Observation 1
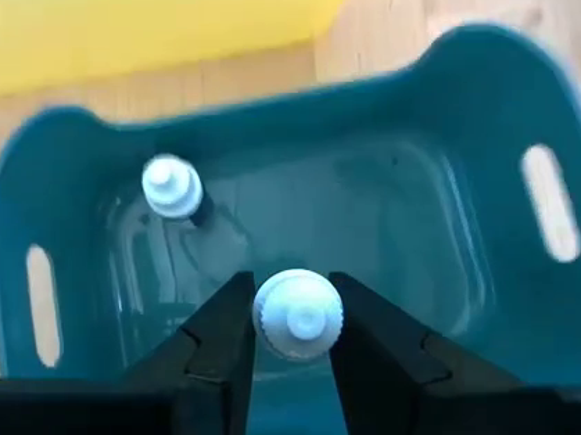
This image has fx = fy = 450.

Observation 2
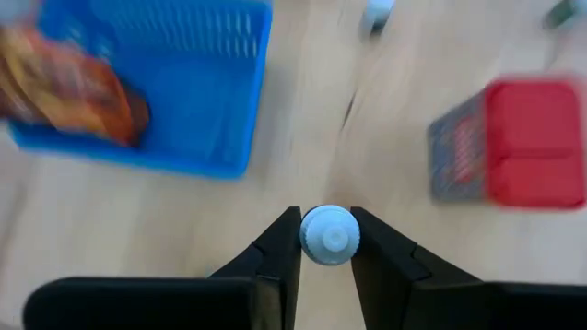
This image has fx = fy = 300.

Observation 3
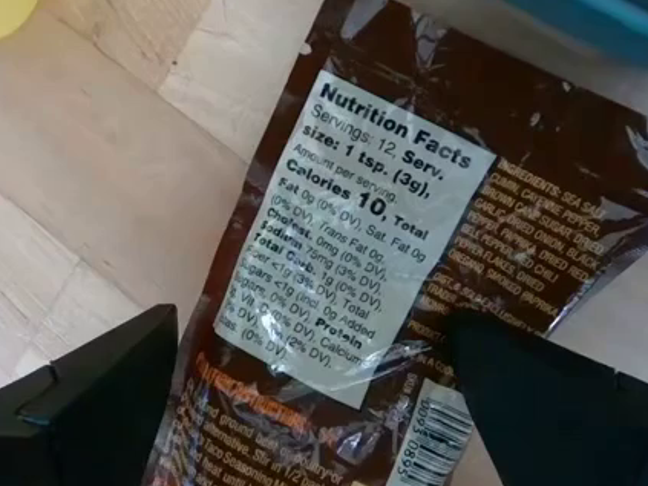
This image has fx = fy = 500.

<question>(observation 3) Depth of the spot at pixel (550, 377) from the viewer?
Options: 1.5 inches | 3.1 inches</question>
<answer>3.1 inches</answer>
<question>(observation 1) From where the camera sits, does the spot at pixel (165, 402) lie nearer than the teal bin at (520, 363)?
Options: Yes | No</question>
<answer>Yes</answer>
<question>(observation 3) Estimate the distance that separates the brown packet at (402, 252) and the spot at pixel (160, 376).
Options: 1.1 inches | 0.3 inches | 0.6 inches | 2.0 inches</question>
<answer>2.0 inches</answer>
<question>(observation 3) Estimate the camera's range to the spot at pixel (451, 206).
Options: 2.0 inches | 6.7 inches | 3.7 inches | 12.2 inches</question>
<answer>3.7 inches</answer>
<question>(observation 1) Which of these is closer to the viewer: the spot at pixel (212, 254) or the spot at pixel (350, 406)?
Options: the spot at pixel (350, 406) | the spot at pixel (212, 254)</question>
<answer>the spot at pixel (350, 406)</answer>
